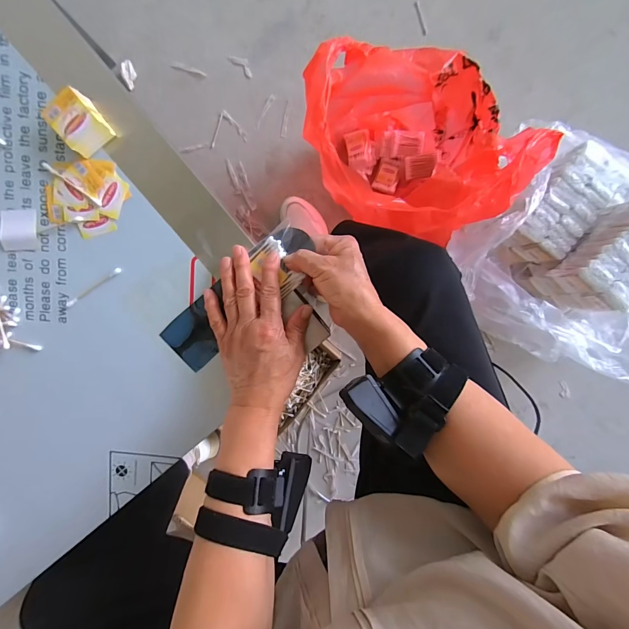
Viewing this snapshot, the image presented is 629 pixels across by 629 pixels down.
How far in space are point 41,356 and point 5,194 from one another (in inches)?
7.08

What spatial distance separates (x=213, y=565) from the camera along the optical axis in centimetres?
25.6

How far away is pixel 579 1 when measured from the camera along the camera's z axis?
2.398 feet

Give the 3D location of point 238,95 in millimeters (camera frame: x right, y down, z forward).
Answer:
(-178, -512, 764)

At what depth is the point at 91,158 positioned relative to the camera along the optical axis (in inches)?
13.40

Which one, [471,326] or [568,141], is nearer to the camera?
[471,326]

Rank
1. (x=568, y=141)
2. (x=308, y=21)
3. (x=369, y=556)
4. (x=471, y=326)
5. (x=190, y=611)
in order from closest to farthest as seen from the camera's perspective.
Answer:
(x=190, y=611) → (x=369, y=556) → (x=471, y=326) → (x=568, y=141) → (x=308, y=21)

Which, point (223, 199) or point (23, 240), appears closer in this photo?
point (23, 240)

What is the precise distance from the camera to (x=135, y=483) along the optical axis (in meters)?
0.39

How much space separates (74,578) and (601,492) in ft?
1.85

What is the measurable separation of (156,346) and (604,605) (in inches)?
15.79

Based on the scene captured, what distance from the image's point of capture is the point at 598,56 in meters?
0.74

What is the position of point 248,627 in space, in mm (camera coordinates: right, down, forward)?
(-49, 231, 241)

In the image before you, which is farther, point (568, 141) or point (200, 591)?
point (568, 141)

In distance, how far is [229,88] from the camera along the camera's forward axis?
2.501ft

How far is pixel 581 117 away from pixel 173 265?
98.1cm

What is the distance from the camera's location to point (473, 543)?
0.28 m

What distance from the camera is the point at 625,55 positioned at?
0.74 metres

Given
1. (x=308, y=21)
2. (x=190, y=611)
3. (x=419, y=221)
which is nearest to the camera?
(x=190, y=611)

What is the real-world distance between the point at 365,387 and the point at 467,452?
0.10 m

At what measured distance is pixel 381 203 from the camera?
50.9 centimetres

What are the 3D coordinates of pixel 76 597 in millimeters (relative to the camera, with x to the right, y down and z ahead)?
(-291, 346, 398)

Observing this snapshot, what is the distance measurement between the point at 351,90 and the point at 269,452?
1.861 ft
